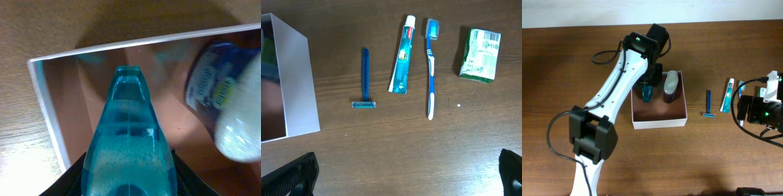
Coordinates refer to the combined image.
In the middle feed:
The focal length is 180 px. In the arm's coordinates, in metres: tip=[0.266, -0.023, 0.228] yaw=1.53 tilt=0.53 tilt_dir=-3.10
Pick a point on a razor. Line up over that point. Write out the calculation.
Razor: pixel (364, 79)
Spot straight below the gripper: (408, 128)
Offset right in the picture ≈ -0.085 m
Offset up in the picture ≈ 0.094 m
Picture right, in the arm's axes = (cos(yaw), sin(yaw)) = (cos(1.53), sin(1.53)) = (0.041, 0.999)
Picture up, in the arm's axes = (-sin(yaw), cos(yaw)) = (-0.999, 0.041)
Move = offset right × picture right + offset up × picture up = -0.085 × (0.041, 0.999) + 0.094 × (-0.999, 0.041) = (-0.097, -0.081) m
New position = tip + move = (0.266, -0.023) + (-0.097, -0.081) = (0.169, -0.104) m
Distance to move = √((-0.097)² + (-0.081)²) = 0.126 m
Already lined up (within 0.02 m)? 0.126 ≥ 0.02, so no
